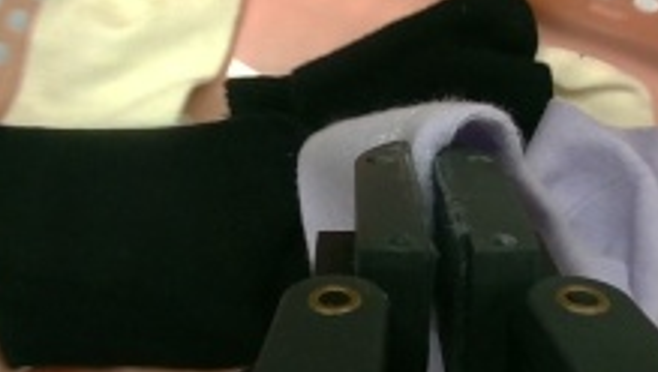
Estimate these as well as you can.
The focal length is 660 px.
Where along the depth axis is the cream sock at (x=124, y=31), counting from the camera? A rough figure will do.
Depth: 252 mm.
Determine the distance from the cream sock at (x=124, y=31) to pixel (x=109, y=19). A rough figure will do.
Looks like 8 mm.
Identify the one closer to the camera: pixel (x=64, y=226) or pixel (x=13, y=73).
Pretty sure it's pixel (x=64, y=226).
I'm trying to figure out if the black sock at (x=124, y=235) or pixel (x=109, y=19) is closer to the camera. Which?
Going with the black sock at (x=124, y=235).
Let me know the depth of pixel (x=238, y=331). A rough figure will do.
Somewhere near 206 mm.
is pixel (x=193, y=346) closer than 360 mm to the camera
(Y/N)
Y.
